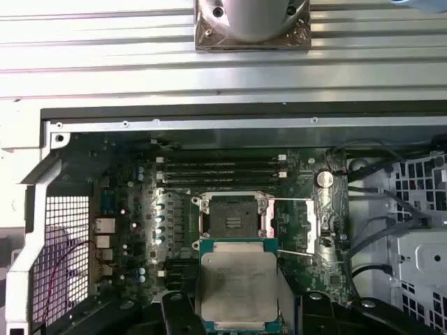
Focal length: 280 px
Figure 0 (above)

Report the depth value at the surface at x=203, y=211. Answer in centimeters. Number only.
34
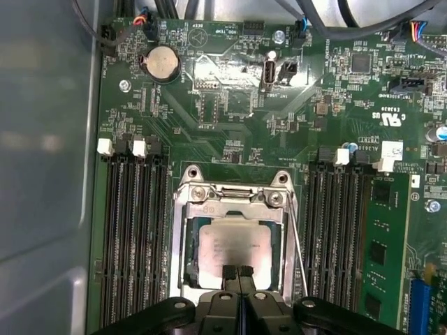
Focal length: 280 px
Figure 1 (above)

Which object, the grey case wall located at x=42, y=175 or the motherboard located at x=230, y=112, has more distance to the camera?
motherboard
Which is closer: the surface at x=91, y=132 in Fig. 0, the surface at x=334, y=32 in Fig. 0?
surface at x=91, y=132 in Fig. 0
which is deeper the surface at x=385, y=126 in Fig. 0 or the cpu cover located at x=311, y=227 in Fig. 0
cpu cover located at x=311, y=227 in Fig. 0
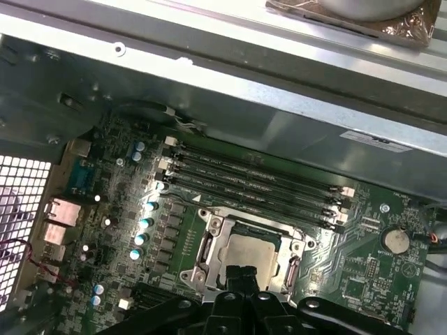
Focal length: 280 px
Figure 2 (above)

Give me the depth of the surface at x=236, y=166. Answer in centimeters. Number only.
24
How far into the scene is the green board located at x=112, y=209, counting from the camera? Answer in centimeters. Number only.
24
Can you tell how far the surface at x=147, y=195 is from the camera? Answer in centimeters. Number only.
24
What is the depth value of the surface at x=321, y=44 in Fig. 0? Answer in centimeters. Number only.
38
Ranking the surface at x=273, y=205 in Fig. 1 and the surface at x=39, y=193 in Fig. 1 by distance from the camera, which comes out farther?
surface at x=273, y=205 in Fig. 1
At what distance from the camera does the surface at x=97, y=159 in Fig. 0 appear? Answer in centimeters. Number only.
28
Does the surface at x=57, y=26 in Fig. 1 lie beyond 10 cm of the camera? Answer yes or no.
yes
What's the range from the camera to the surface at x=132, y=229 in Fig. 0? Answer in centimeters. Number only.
34
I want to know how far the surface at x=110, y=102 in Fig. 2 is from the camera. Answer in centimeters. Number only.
20
